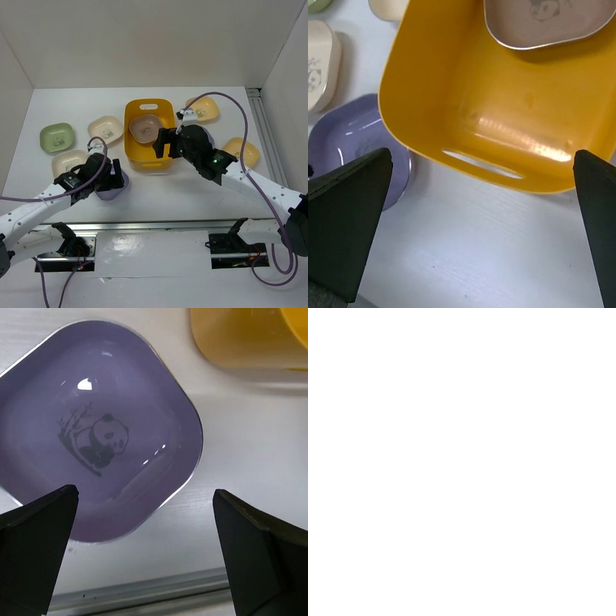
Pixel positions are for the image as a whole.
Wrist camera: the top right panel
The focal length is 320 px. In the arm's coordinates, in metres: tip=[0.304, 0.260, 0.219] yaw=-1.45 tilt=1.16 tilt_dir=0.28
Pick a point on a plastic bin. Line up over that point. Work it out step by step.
Plastic bin: pixel (535, 117)
Going straight down, the gripper lands at: (541, 177)
Error right in the image ≈ -0.016 m
Error up in the image ≈ 0.068 m
Image right, in the arm's axes = (cos(yaw), sin(yaw)) = (cos(-1.45), sin(-1.45)) = (0.121, -0.993)
Image up, in the arm's axes = (-sin(yaw), cos(yaw)) = (0.993, 0.121)
Move = error right × image right + error up × image up = -0.016 × (0.121, -0.993) + 0.068 × (0.993, 0.121) = (0.066, 0.024) m
New position = tip + move = (0.304, 0.260) + (0.066, 0.024) = (0.370, 0.284) m
Distance to move = √(0.066² + 0.024²) = 0.070 m
Lined up before moving (within 0.02 m)? 0.070 ≥ 0.02, so no
